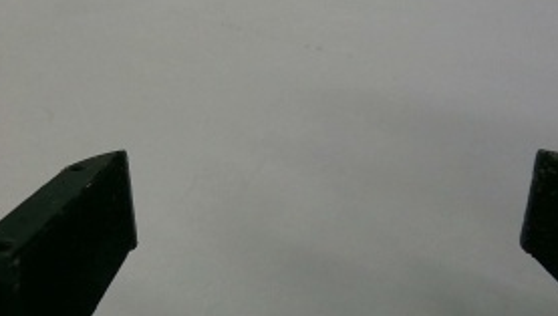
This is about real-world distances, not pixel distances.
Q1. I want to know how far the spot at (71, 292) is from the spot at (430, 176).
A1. roughly 11.2 cm

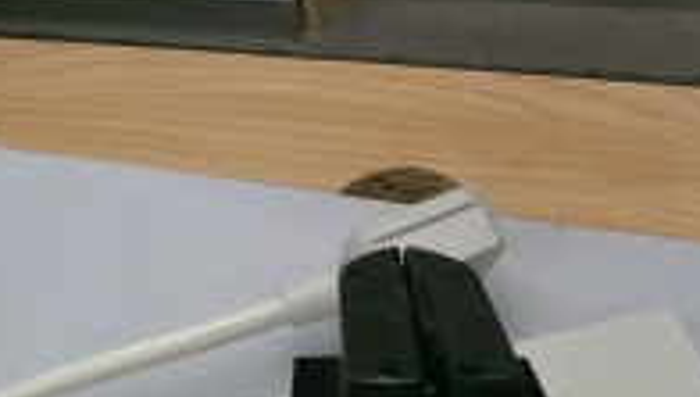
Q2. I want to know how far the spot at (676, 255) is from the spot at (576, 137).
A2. roughly 8.2 cm

